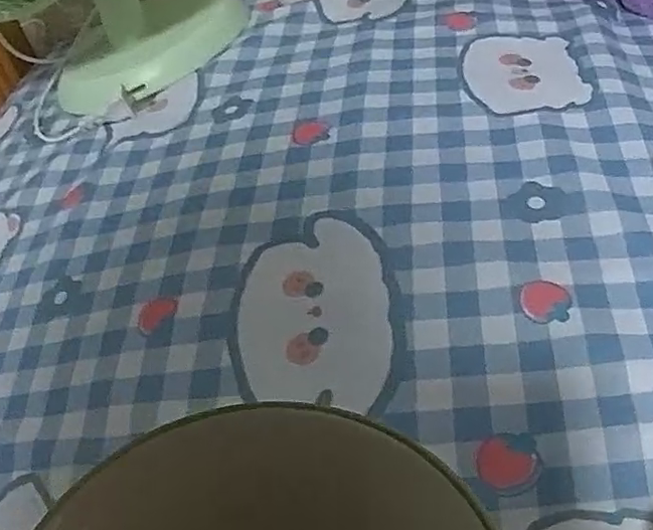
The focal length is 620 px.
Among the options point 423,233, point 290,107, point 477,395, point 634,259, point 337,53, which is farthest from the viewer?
point 337,53

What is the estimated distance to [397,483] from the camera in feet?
0.44

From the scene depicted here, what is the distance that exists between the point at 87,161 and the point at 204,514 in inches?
13.03

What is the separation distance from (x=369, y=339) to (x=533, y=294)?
75mm

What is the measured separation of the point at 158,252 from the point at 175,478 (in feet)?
0.65

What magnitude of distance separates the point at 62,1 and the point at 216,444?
601mm

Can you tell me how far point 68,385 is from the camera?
296 mm

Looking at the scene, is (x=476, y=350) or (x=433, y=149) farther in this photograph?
(x=433, y=149)

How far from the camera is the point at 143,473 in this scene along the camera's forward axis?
0.16 metres

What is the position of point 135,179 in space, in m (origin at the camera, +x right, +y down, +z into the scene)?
(-0.125, -0.060, 0.391)

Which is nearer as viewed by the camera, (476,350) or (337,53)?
(476,350)

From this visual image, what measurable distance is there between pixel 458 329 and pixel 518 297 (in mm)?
32

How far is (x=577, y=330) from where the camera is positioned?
0.25m

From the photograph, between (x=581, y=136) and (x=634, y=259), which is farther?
(x=581, y=136)

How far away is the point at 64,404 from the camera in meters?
0.29

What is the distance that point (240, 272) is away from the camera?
0.31 m

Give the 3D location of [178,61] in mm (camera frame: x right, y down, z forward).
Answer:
(-121, -162, 462)

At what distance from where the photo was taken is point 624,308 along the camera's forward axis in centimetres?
25.1

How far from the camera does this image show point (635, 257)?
0.876 ft

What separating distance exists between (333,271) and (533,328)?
0.10 meters

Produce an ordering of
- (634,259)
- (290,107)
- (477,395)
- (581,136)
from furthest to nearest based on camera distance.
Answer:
(290,107) > (581,136) > (634,259) > (477,395)

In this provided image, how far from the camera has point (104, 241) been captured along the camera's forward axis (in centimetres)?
35.9

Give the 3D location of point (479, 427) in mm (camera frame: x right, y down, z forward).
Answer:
(59, 63, 230)
